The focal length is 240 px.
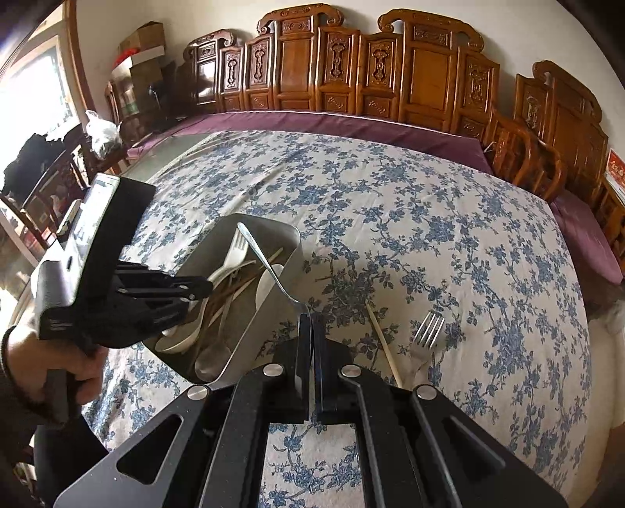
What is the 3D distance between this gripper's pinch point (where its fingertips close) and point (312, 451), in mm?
152

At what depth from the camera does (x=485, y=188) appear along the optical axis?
42.5 cm

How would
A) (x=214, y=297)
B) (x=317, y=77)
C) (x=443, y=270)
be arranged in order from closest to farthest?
1. (x=214, y=297)
2. (x=443, y=270)
3. (x=317, y=77)

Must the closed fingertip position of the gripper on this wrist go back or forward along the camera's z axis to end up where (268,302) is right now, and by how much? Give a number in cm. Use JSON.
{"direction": "forward", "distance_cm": 10.6}

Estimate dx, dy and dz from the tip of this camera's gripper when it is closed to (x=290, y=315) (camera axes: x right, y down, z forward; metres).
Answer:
(-0.026, 0.023, 0.147)

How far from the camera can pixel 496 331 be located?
0.233 m

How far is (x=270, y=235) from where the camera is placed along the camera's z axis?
32.0cm

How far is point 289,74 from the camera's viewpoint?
1036 mm

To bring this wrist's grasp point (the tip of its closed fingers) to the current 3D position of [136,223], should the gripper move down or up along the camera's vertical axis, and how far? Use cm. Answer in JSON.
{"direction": "up", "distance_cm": 6.0}

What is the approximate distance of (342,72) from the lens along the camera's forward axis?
3.059 feet

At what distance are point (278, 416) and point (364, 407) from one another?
2.7 centimetres

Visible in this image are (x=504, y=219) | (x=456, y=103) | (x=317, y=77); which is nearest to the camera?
(x=504, y=219)

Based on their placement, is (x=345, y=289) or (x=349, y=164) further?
(x=349, y=164)

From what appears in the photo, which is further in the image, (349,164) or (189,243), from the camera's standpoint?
(349,164)

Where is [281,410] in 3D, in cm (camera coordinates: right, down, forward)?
(-0.9, 4.6, 6.5)

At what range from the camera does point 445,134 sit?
2.857 ft

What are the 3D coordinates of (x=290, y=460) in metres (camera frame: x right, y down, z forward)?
(-0.020, 0.189, 0.174)

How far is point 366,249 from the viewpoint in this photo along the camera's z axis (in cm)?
33.1

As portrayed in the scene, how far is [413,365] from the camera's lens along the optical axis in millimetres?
226

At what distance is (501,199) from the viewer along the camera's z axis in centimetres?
40.0

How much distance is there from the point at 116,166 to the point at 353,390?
2015 millimetres

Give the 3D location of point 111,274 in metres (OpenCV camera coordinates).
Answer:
(-0.120, 0.006, 0.108)

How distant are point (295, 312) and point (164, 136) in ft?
5.005

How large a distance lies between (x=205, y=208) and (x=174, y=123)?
4.978 ft

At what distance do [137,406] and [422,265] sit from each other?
419 millimetres

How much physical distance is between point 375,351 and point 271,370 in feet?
0.632

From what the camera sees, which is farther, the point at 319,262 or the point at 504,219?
the point at 504,219
